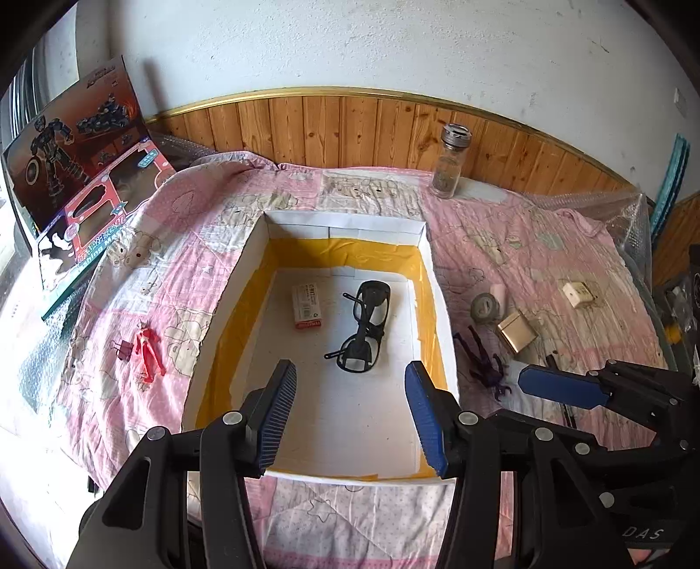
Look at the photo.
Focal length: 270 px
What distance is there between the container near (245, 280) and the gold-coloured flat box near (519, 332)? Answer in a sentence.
The distance separating the container and the gold-coloured flat box is roughly 37.6cm.
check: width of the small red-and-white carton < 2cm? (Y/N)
N
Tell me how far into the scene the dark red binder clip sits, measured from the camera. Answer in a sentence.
The camera's distance to the dark red binder clip comes out to 32.2cm.
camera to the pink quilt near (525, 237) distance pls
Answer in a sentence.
The camera sees the pink quilt at a depth of 54.1cm.
